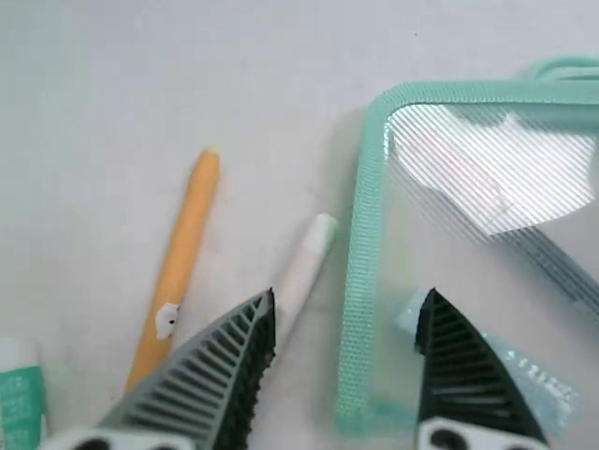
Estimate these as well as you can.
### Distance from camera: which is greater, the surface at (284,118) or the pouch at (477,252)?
The surface at (284,118)

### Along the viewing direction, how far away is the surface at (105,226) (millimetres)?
~192 millimetres

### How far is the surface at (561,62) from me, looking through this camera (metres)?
~0.181 metres

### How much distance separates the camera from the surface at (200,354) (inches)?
~3.9 inches

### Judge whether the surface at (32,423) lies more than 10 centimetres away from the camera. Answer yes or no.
Yes

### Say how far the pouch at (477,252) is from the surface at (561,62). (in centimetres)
~9.2 centimetres

